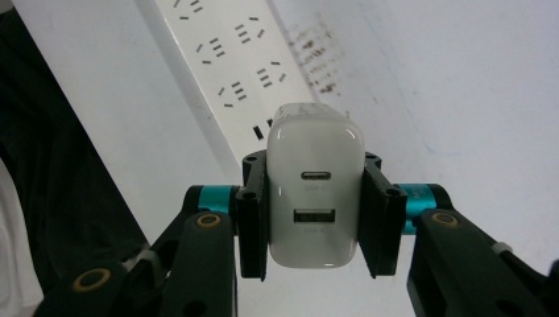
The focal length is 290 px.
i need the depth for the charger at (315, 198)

9.4 cm

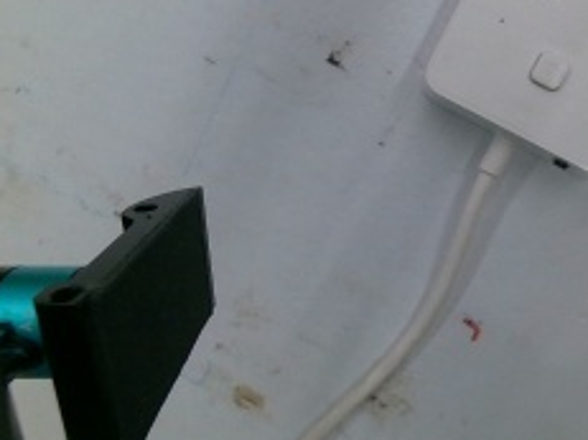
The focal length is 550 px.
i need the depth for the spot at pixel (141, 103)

27.0 cm

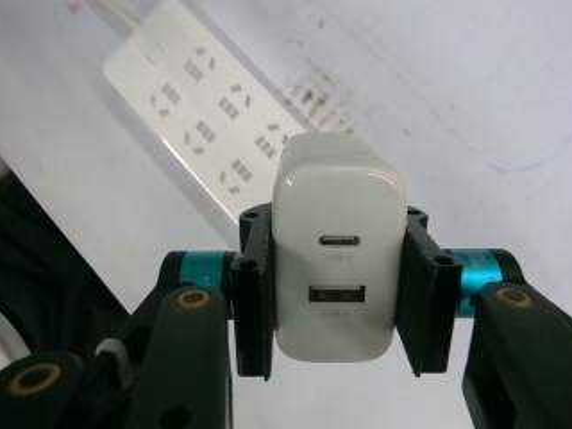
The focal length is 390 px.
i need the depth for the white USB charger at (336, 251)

9.3 cm

